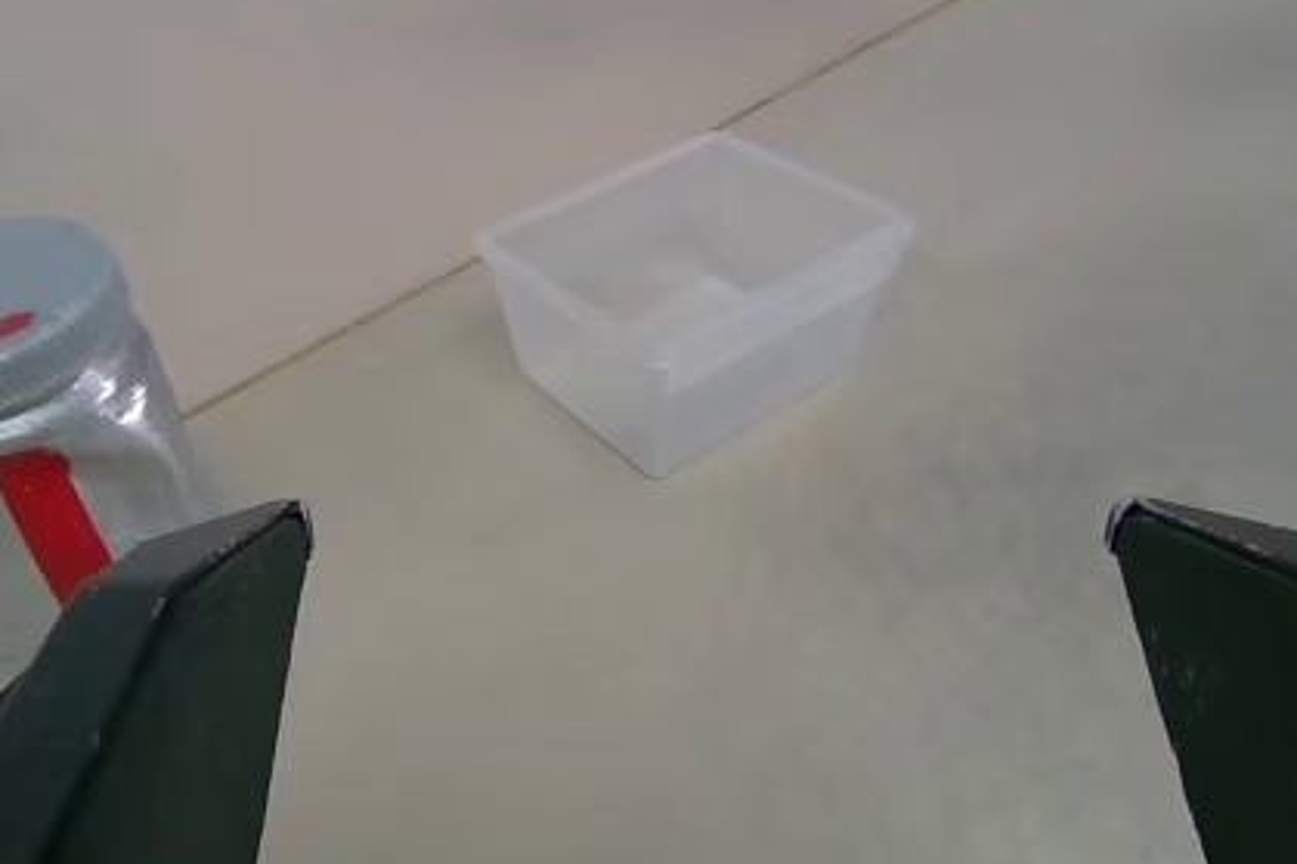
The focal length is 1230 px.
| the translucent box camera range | 13.8 inches |
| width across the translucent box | 4.1 inches |
